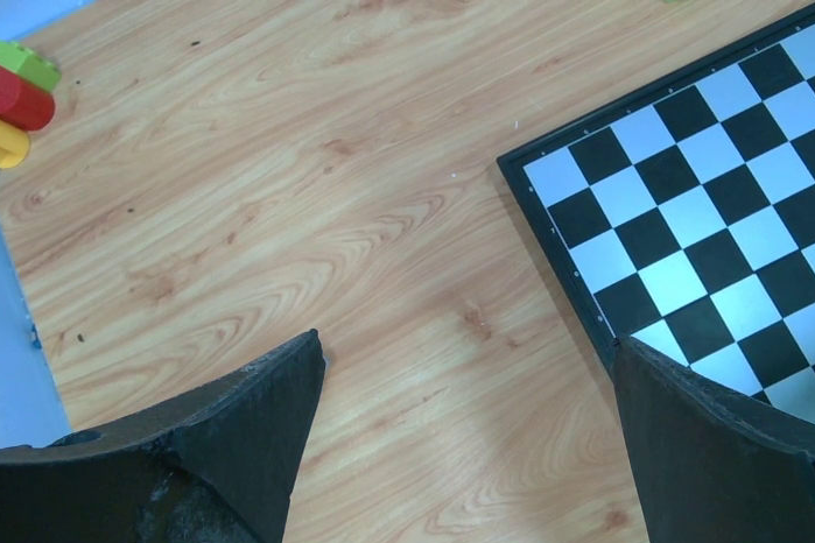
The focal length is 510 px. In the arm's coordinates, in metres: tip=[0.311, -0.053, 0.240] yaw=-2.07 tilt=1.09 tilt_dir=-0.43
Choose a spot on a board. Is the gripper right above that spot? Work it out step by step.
Board: pixel (739, 201)
Where the gripper would land: (504, 367)
Offset right in the picture ≈ 0.169 m
Offset up in the picture ≈ 0.117 m
Picture right, in the arm's axes = (cos(yaw), sin(yaw)) = (cos(-2.07), sin(-2.07)) = (-0.479, -0.878)
Picture up, in the arm's axes = (-sin(yaw), cos(yaw)) = (0.878, -0.479)
Move = offset right * picture right + offset up * picture up = 0.169 * (-0.479, -0.878) + 0.117 * (0.878, -0.479) = (0.022, -0.204) m
Goal = tip + move = (0.311, -0.053) + (0.022, -0.204) = (0.333, -0.257) m
Length of the move = sqrt(0.022^2 + (-0.204)^2) = 0.205 m
Lined up (within 0.02 m)? 0.205 >= 0.02, so no
